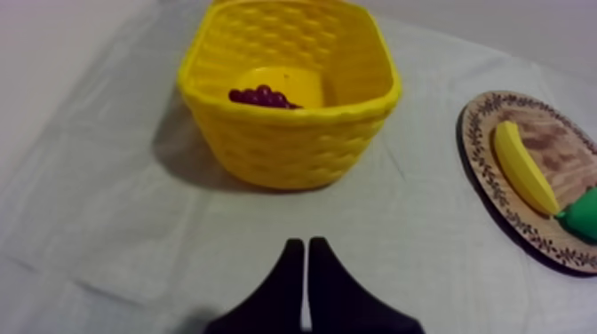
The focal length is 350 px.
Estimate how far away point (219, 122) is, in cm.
25.2
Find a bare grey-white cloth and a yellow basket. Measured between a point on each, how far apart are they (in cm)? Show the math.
Bare grey-white cloth: pixel (107, 222), depth ≈ 29.1 cm
Yellow basket: pixel (289, 155), depth ≈ 27.6 cm
Offset across the image ≈ 18.7 cm
Depth offset = 29.1 − 27.6 = 1.5 cm
Total distance = √(offset across the image² + depth offset²) = √(18.7² + 1.5²) = 18.8 cm
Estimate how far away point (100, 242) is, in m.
0.277
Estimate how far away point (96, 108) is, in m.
0.389
